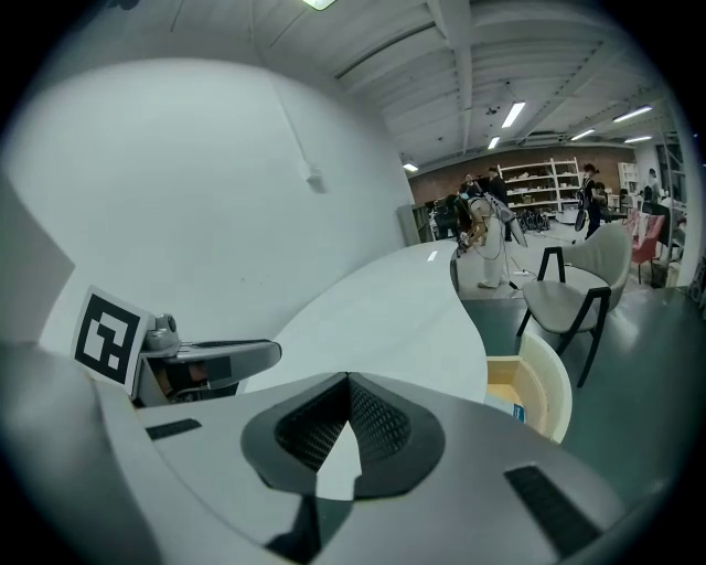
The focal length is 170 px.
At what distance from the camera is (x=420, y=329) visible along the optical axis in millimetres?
340

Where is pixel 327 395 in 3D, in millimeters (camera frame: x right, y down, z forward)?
(-13, 59, 85)

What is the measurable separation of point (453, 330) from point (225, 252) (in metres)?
0.674

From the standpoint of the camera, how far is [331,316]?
536mm

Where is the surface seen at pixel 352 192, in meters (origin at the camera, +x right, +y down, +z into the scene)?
(0.015, -0.655, 1.018)

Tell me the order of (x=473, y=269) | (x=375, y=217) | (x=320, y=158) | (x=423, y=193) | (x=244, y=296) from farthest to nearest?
(x=423, y=193)
(x=473, y=269)
(x=375, y=217)
(x=320, y=158)
(x=244, y=296)

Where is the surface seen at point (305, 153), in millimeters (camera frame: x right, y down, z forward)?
(-237, -720, 718)

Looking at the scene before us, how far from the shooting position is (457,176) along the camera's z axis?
3.894 meters

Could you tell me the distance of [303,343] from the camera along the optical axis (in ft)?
1.440

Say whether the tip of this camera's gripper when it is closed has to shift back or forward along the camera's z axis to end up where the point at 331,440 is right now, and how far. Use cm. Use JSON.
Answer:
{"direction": "back", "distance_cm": 2.2}

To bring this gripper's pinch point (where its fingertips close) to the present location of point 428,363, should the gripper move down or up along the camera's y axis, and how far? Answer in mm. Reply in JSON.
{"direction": "down", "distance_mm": 71}

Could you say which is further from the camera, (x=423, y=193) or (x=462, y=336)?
(x=423, y=193)

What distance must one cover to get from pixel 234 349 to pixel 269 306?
49.1 centimetres

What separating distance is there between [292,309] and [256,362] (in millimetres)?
530

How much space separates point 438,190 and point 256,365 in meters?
5.874

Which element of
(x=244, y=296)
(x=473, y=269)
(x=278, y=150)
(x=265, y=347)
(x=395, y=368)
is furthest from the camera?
(x=473, y=269)

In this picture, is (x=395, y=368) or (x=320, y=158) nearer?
(x=395, y=368)

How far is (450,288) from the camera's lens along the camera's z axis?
1.433ft

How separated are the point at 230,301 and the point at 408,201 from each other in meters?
2.221

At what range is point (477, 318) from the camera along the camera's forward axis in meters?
1.238

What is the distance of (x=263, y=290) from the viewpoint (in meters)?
0.566

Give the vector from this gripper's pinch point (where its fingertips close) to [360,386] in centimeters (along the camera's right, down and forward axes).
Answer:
(1.3, 0.3, -1.7)

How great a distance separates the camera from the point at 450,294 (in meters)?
0.412

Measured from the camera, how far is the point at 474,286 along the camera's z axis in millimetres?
2058

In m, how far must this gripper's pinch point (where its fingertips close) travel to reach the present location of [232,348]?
0.103

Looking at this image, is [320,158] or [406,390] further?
[320,158]

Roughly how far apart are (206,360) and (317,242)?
2.412 feet
